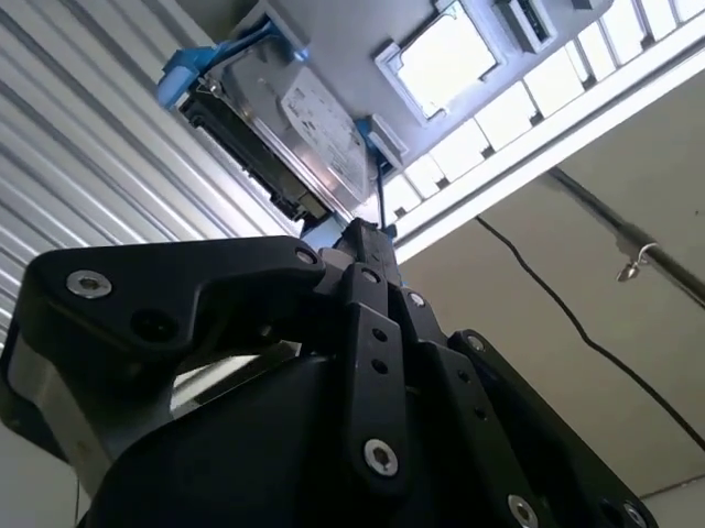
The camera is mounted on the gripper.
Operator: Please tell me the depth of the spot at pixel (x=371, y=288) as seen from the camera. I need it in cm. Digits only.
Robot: 11.5
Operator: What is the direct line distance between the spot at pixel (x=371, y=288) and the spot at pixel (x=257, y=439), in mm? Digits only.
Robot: 56
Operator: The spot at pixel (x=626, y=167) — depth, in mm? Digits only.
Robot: 1206
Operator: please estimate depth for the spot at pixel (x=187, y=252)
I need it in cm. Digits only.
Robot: 9.2
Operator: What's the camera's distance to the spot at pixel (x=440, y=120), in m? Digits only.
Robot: 0.306
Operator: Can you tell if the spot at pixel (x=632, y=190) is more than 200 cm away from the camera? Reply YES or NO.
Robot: NO
